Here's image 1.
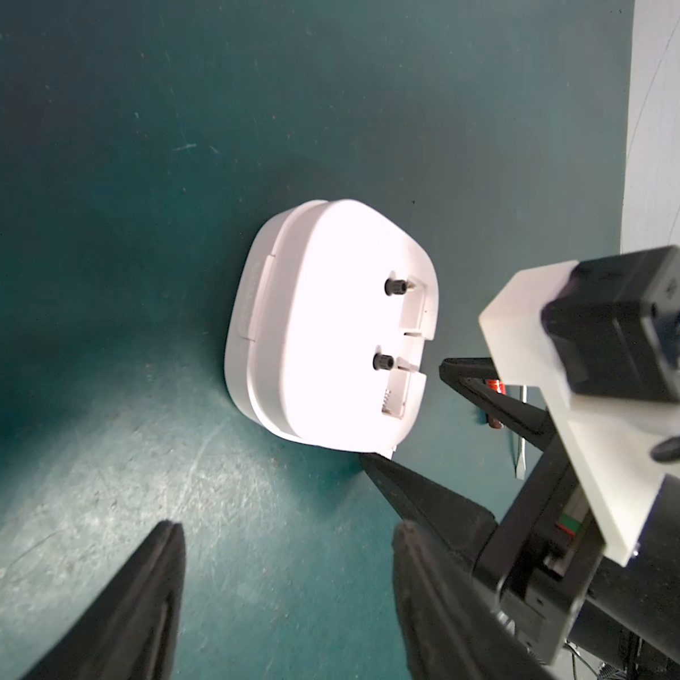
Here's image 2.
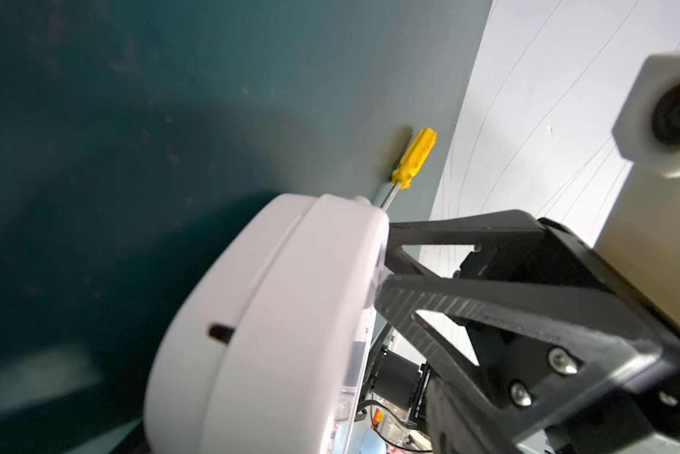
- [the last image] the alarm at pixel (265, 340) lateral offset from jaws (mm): left 11
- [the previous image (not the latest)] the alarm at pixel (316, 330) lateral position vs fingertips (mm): right 9
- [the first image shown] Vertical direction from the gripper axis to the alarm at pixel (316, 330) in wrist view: up
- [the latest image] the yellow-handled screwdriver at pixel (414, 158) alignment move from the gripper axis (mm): right 79, up 36
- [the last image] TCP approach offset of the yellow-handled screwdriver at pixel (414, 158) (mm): 170
